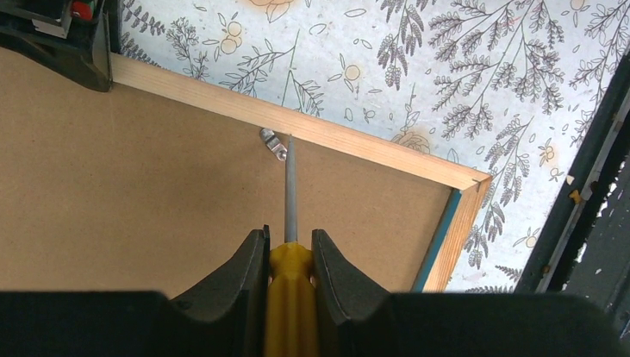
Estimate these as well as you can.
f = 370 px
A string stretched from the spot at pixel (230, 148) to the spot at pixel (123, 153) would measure 6.4 cm.
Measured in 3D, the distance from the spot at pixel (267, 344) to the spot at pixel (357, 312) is 6.0 cm.
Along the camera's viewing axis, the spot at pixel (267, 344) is 9.2 cm out.
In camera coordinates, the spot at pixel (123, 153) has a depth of 21.6 cm.
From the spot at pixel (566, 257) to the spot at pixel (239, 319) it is 30.1 cm.
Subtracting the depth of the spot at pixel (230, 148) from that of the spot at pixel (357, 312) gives -18.2 cm.
